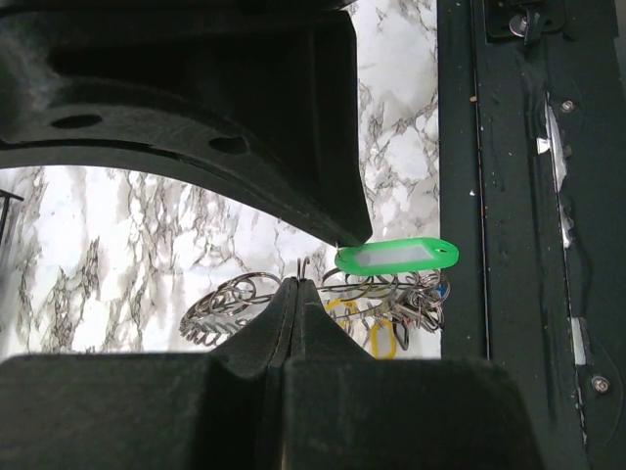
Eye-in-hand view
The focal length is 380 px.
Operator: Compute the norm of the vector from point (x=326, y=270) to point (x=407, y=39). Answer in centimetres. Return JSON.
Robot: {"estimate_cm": 26.7}
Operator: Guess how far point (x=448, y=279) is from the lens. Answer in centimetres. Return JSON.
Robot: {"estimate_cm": 33.7}
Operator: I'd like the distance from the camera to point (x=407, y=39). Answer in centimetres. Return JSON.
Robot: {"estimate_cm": 41.3}
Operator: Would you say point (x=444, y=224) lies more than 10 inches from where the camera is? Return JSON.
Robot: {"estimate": true}
